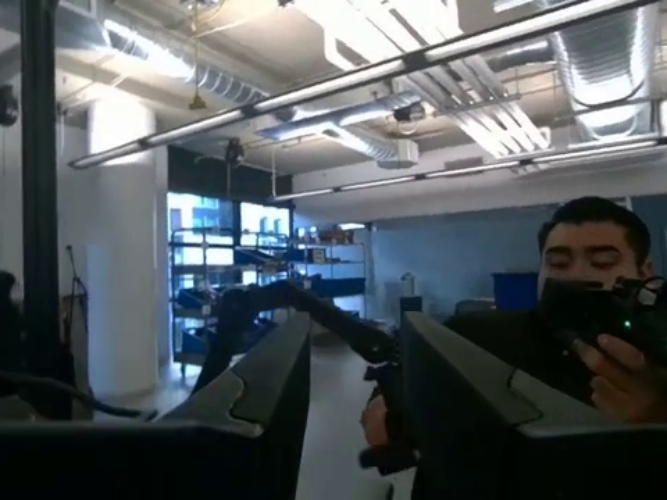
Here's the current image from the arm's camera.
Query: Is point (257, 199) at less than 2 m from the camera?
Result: Nope.
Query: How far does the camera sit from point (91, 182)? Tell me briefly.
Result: The estimated depth of point (91, 182) from the camera is 4.3 m.
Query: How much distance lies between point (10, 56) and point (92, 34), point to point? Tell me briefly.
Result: The 3D distance between point (10, 56) and point (92, 34) comes to 1.3 m.
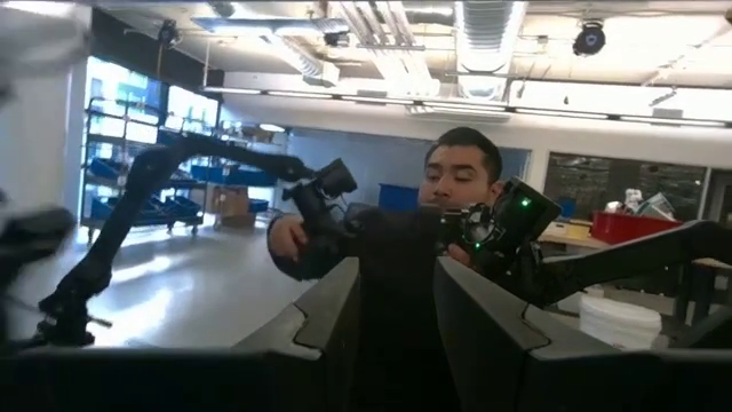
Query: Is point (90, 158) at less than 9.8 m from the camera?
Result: Yep.
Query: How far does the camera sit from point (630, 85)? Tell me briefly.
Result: The estimated depth of point (630, 85) from the camera is 4.4 m.
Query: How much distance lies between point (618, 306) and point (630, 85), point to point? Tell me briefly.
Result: The 3D distance between point (618, 306) and point (630, 85) comes to 3.3 m.
